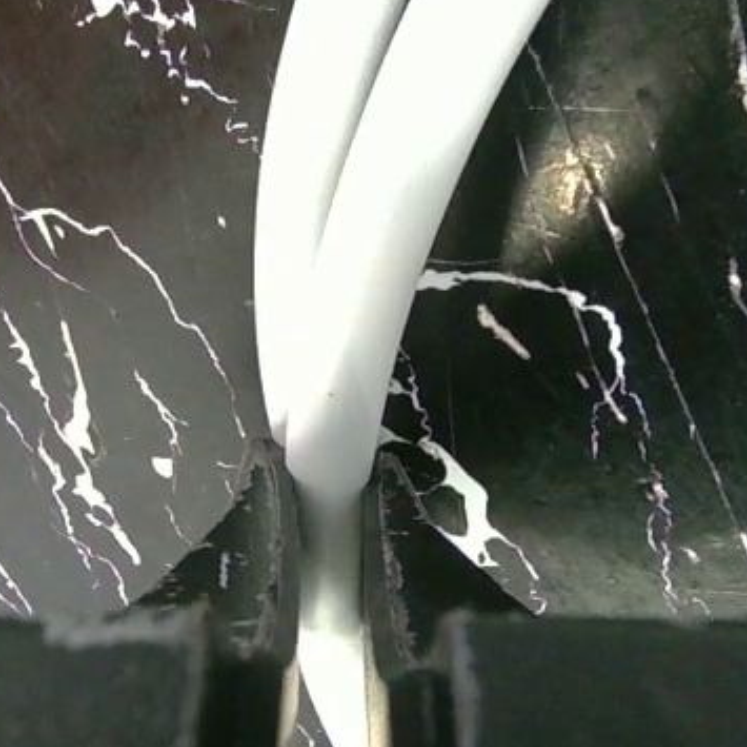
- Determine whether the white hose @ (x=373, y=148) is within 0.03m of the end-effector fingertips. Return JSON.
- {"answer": false}
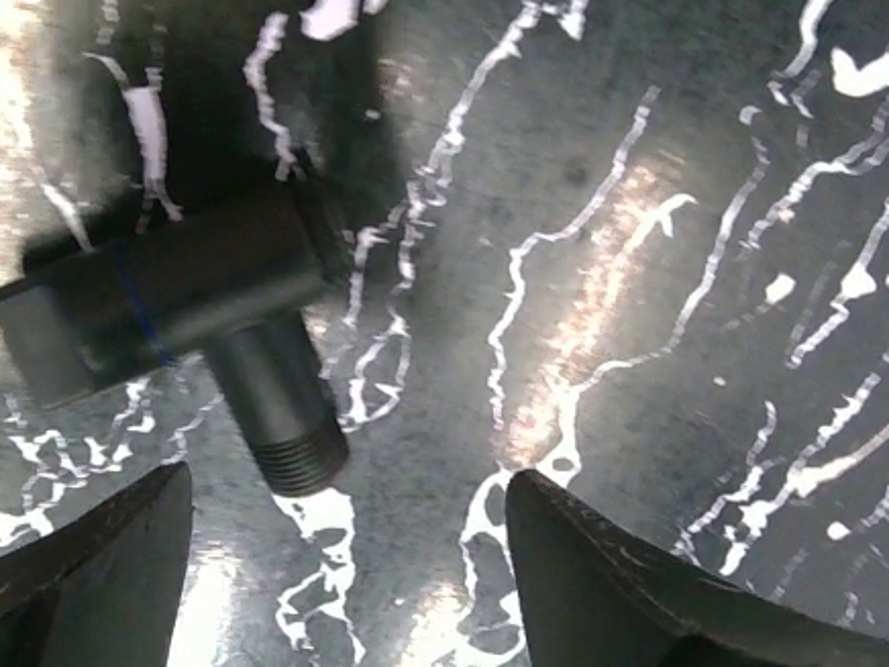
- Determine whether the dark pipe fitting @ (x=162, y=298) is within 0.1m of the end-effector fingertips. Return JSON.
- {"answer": true}
